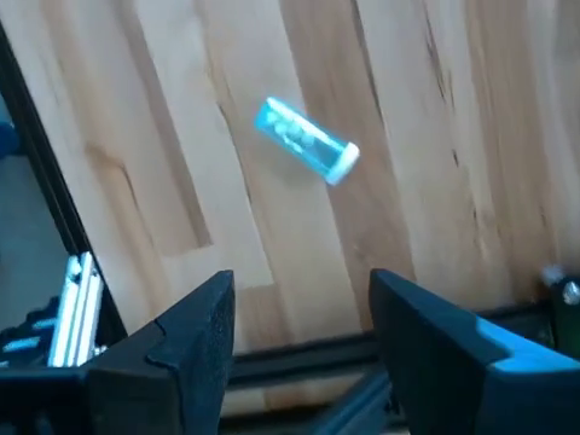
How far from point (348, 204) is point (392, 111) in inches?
2.60

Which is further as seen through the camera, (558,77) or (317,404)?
(317,404)

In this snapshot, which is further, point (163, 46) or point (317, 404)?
point (317, 404)

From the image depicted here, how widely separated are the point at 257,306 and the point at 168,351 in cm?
24.5

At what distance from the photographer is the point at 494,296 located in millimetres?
279

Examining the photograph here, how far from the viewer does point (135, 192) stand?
0.283 m

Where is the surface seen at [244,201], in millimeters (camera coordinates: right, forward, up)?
(-32, 277, 12)

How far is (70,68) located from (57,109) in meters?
0.031

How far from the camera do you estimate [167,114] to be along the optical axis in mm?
263

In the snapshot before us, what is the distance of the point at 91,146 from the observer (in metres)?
0.276

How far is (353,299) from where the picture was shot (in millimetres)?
291

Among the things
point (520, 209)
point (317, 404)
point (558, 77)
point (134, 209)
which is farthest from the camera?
point (317, 404)

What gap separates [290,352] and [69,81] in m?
0.254

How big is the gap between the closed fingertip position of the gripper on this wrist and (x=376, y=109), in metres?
0.172

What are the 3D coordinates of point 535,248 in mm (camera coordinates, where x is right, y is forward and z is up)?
(163, 266, -20)

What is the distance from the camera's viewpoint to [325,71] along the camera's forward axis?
0.245 metres

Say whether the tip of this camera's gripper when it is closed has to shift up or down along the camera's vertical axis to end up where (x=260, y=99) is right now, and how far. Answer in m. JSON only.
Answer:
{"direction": "up", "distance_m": 0.095}

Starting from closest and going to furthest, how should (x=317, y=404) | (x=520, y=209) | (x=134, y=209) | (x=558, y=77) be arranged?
(x=558, y=77), (x=520, y=209), (x=134, y=209), (x=317, y=404)

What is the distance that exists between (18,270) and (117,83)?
1.266m

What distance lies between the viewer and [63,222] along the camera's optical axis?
0.957 ft

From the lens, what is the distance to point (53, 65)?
260 millimetres

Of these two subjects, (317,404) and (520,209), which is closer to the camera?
(520,209)

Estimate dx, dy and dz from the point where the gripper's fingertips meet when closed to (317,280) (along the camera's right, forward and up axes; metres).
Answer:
(0.014, 0.180, -0.028)

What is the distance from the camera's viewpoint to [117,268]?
304mm

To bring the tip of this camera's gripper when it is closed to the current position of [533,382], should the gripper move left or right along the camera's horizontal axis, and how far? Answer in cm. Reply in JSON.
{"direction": "right", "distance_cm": 2.6}

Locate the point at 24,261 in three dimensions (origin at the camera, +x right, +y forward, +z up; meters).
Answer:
(-0.858, 1.217, -0.143)

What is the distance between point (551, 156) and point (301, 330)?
0.205 m
